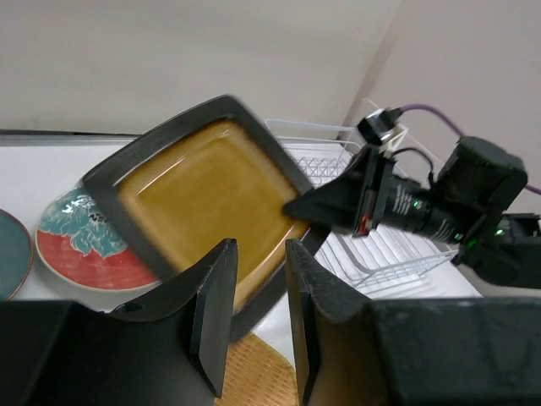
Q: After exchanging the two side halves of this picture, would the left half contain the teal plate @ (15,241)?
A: No.
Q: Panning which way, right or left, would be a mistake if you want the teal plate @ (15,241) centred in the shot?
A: Right.
